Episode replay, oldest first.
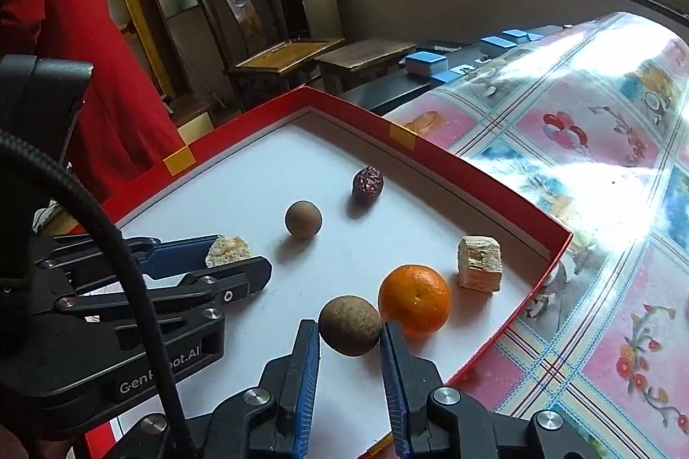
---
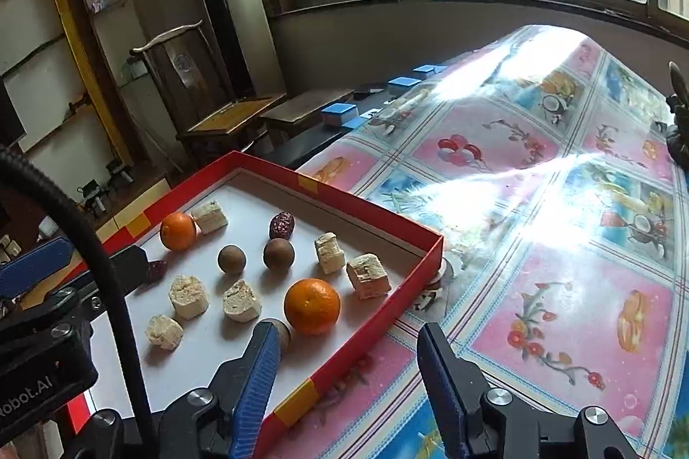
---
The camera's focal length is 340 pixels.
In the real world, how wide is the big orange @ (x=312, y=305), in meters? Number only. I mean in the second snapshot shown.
0.033

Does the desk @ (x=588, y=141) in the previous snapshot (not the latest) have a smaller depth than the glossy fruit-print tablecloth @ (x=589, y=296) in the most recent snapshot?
no

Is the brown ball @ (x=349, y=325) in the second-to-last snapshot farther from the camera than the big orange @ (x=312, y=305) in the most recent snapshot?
no

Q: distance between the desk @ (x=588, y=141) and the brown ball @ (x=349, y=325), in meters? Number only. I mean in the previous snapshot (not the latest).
0.275

